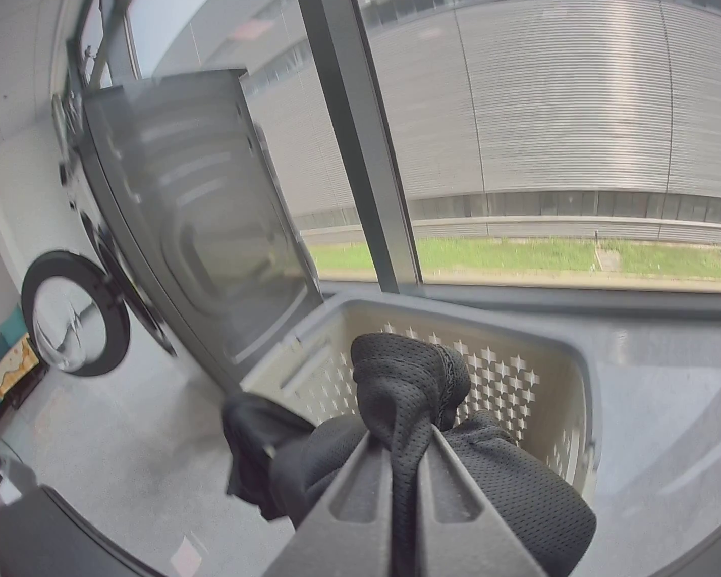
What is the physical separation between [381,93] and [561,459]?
0.859 m

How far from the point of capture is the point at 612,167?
0.424 m

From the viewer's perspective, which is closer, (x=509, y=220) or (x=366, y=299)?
(x=366, y=299)

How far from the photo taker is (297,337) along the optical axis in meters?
0.390

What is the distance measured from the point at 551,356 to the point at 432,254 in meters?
0.656

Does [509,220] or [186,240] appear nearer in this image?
[186,240]

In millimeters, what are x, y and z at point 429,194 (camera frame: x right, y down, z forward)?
(202, -284, 742)

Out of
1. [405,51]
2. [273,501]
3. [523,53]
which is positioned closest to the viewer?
[273,501]

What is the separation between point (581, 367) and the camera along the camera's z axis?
195 millimetres

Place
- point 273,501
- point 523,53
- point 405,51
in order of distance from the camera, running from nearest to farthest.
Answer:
point 273,501 < point 523,53 < point 405,51

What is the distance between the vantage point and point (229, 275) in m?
0.546

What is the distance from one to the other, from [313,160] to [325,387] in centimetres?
72.9

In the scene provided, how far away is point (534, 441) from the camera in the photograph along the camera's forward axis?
0.306 meters

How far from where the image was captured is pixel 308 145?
0.813 m

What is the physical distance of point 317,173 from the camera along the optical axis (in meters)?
0.860

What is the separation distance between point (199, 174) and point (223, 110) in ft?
0.535

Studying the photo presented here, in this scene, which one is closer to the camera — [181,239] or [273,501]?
[273,501]

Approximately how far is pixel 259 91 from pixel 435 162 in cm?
66.2

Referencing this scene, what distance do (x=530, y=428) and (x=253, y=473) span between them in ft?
1.253

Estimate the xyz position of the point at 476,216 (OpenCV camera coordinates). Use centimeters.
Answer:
(33.8, -21.5, 71.0)

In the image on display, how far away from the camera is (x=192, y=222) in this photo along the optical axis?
0.467m

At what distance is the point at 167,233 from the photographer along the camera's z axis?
42.9 cm

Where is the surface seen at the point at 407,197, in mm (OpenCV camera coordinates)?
(143, -286, 787)
